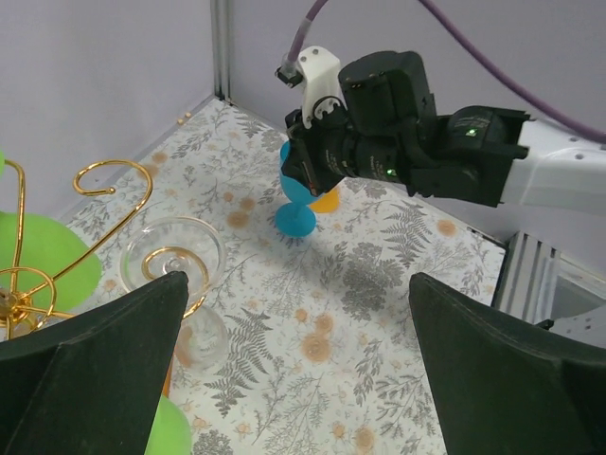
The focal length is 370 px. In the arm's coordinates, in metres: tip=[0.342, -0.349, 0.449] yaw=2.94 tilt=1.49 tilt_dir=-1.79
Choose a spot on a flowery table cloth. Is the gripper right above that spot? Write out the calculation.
Flowery table cloth: at (323, 373)
Where the gripper would land: (246, 426)
Error right in the picture ≈ 0.108 m
Error up in the picture ≈ 0.072 m
Picture right, in the arm's axes = (cos(yaw), sin(yaw)) = (cos(2.94), sin(2.94)) = (-0.980, 0.200)
Picture up, in the arm's axes = (-sin(yaw), cos(yaw)) = (-0.200, -0.980)
Move = error right × picture right + error up × picture up = 0.108 × (-0.980, 0.200) + 0.072 × (-0.200, -0.980) = (-0.120, -0.049) m
Goal = tip + move = (0.342, -0.349) + (-0.120, -0.049) = (0.222, -0.398) m
Distance to move = √((-0.120)² + (-0.049)²) = 0.130 m
Lined up (within 0.02 m)? 0.130 ≥ 0.02, so no
